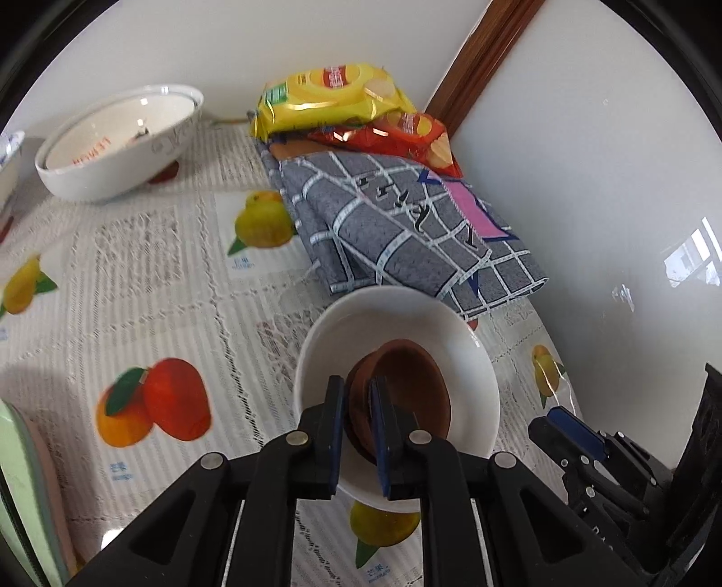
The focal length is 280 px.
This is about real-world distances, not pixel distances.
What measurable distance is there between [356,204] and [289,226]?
0.076 m

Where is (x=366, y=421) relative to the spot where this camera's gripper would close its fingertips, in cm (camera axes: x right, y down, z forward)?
(0.5, 1.4, -1.1)

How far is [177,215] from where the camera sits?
19.3cm

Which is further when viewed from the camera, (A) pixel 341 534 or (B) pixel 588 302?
(B) pixel 588 302

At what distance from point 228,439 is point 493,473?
5.59 inches

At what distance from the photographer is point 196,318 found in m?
0.166

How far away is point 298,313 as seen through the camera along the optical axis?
7.73 inches

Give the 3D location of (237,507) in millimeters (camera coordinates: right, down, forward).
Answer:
(-35, 56, 61)

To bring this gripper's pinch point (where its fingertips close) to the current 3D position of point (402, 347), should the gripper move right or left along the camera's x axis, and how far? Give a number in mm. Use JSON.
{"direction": "right", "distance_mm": 24}

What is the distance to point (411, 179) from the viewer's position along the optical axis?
25.6cm

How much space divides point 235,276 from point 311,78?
26.4 centimetres

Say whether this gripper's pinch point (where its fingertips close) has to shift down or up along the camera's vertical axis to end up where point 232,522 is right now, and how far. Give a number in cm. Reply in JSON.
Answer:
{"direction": "down", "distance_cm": 2.2}

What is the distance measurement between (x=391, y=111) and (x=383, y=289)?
0.794ft

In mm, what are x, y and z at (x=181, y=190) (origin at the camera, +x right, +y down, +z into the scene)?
(-167, -118, 207)

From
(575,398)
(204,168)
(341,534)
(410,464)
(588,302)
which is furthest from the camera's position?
(588,302)

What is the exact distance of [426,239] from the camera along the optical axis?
24.1cm

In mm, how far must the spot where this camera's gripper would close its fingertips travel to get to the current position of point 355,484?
47

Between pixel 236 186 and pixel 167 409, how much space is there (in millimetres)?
210

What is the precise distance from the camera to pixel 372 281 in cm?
21.0

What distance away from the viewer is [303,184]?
19.9cm

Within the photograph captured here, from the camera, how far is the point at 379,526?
144 mm

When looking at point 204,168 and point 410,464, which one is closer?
point 410,464

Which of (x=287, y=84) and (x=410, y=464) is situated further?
(x=287, y=84)

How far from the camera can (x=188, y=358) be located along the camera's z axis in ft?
0.500

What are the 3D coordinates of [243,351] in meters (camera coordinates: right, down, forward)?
(-0.073, 0.024, 0.169)

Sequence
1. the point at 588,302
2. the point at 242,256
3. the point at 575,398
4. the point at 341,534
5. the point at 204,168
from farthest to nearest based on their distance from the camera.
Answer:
the point at 588,302 → the point at 575,398 → the point at 204,168 → the point at 242,256 → the point at 341,534

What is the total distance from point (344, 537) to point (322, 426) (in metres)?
0.117
